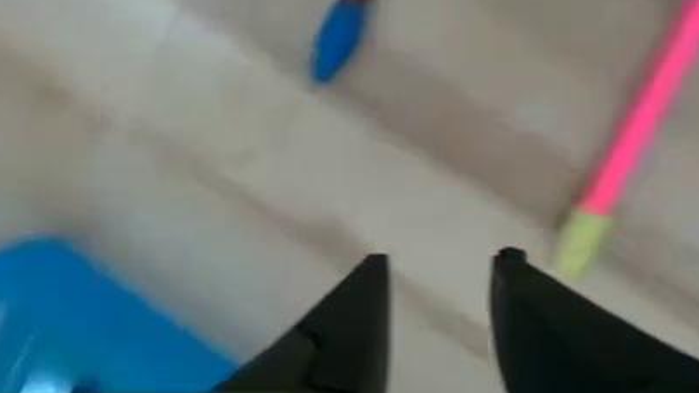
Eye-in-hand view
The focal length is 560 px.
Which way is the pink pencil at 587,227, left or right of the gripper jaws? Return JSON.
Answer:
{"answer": "right"}
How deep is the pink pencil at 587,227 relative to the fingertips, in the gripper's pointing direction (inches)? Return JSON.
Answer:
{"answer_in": 2.3}
